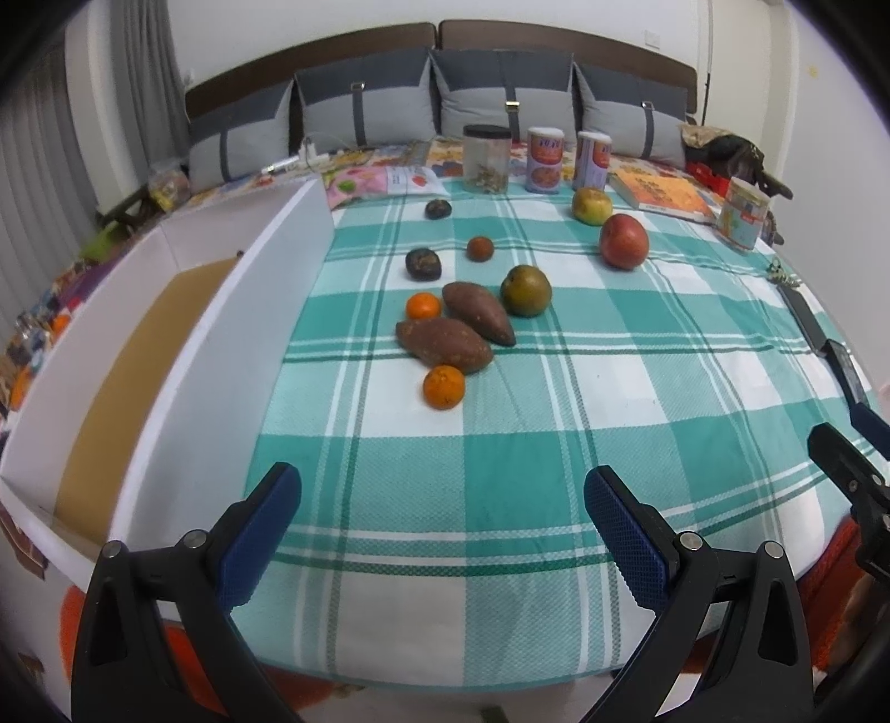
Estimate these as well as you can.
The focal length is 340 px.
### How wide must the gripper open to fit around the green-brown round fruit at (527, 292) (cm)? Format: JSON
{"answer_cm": 4.7}

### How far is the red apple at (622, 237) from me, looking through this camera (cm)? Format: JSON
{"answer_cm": 33.9}

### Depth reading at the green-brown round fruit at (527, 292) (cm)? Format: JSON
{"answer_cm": 29.9}

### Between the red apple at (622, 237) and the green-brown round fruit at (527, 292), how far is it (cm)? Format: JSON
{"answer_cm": 16.2}

